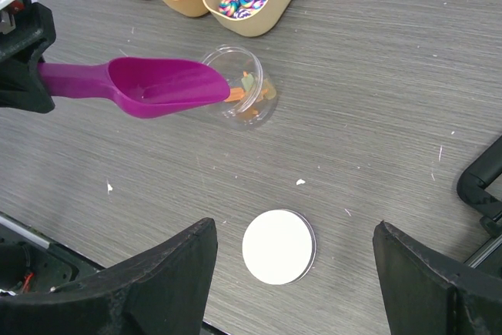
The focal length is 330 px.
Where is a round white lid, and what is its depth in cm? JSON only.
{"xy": [279, 244], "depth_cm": 36.6}
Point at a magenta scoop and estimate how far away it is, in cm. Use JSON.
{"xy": [156, 88], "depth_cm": 33.5}
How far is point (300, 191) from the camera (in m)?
0.382
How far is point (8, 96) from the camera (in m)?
0.246
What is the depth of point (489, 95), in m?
0.340
